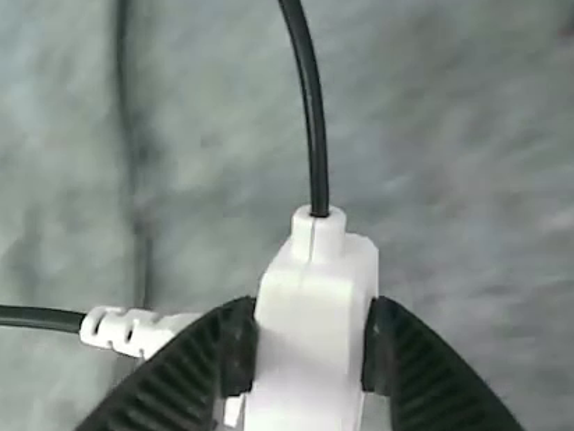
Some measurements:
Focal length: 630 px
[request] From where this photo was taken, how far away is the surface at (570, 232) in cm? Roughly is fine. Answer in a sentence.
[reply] Looking through the camera, the surface at (570, 232) is about 16 centimeters away.
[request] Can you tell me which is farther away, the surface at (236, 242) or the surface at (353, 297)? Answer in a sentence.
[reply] Looking at the surface at (236, 242) and the surface at (353, 297), the one further back is the surface at (236, 242).
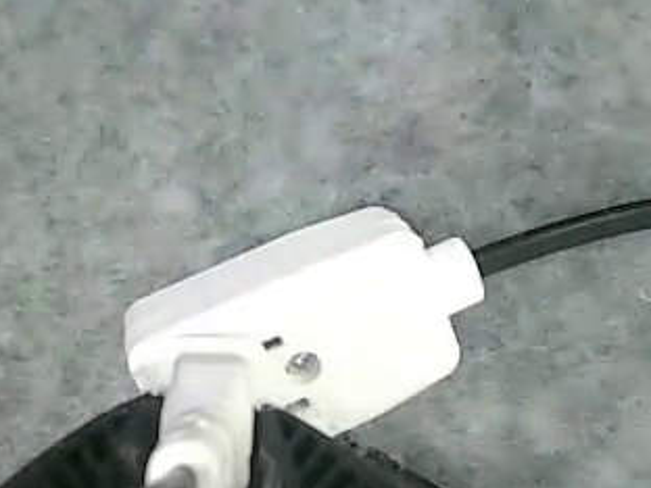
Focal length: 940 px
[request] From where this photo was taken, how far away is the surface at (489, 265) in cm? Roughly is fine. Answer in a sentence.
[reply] Looking through the camera, the surface at (489, 265) is about 17 centimeters away.
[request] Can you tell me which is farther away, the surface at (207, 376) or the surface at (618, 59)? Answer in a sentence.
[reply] Looking at the surface at (207, 376) and the surface at (618, 59), the one further back is the surface at (618, 59).
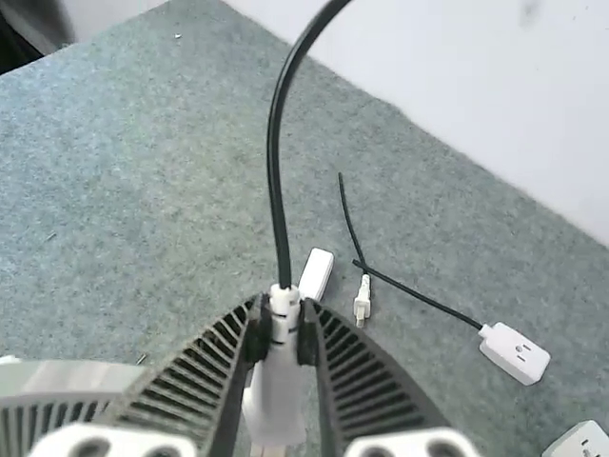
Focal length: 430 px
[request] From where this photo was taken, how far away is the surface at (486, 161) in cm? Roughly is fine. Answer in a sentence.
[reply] Looking through the camera, the surface at (486, 161) is about 49 centimeters away.
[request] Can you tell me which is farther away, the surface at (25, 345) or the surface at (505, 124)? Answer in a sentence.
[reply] Looking at the surface at (25, 345) and the surface at (505, 124), the one further back is the surface at (505, 124).
